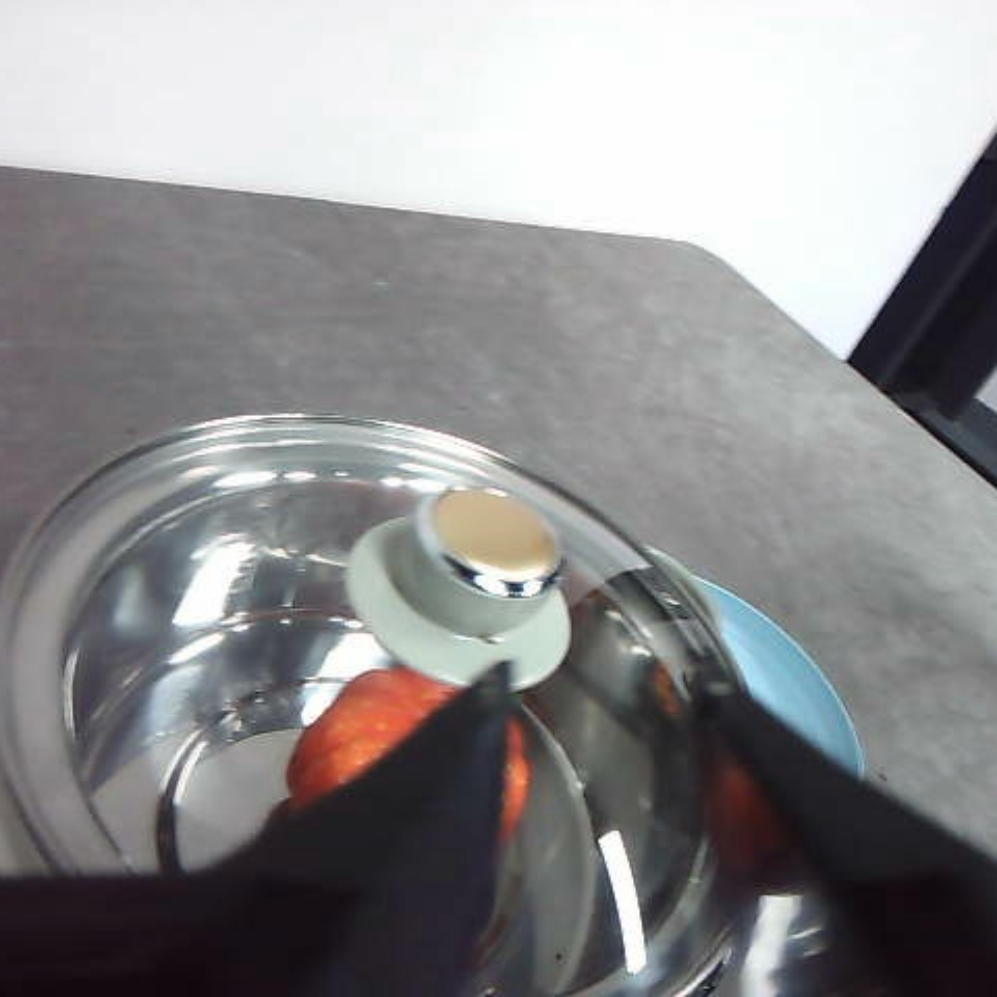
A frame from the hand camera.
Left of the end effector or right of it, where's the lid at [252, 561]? Left, as far as I can tell.
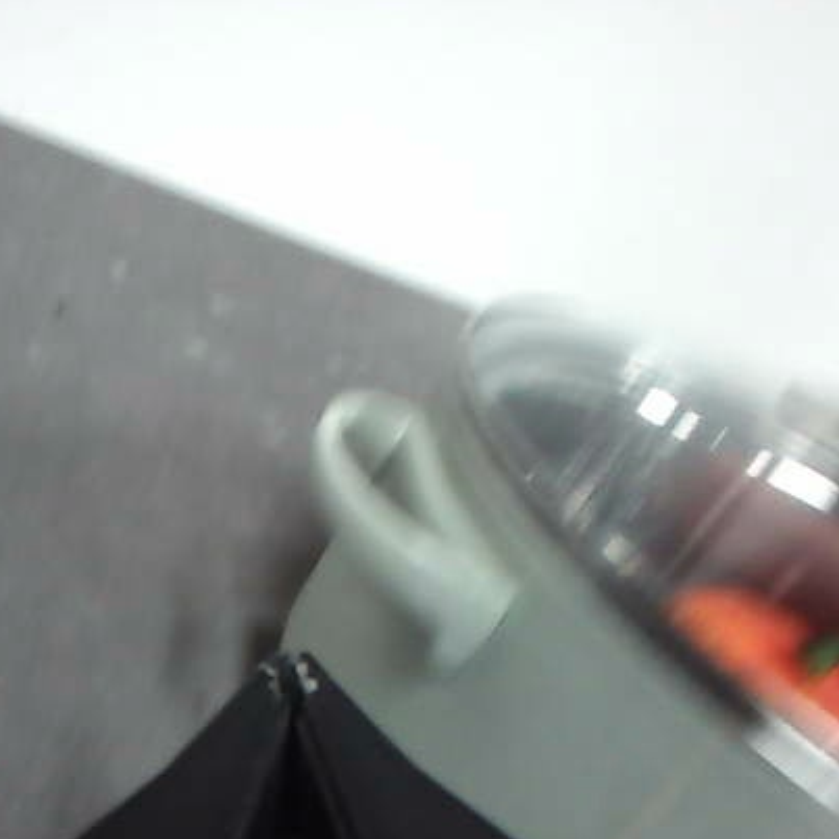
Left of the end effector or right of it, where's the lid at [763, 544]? Right, as far as I can tell.
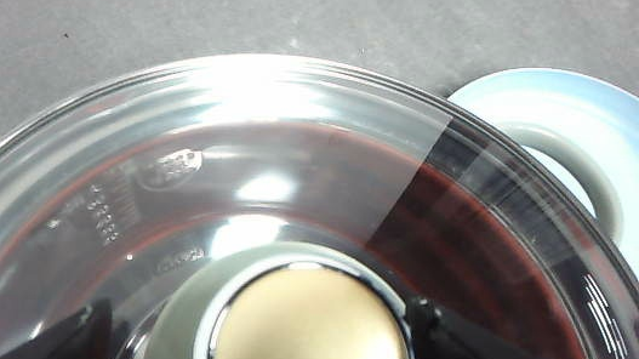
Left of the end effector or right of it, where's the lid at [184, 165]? Left, as far as I can tell.
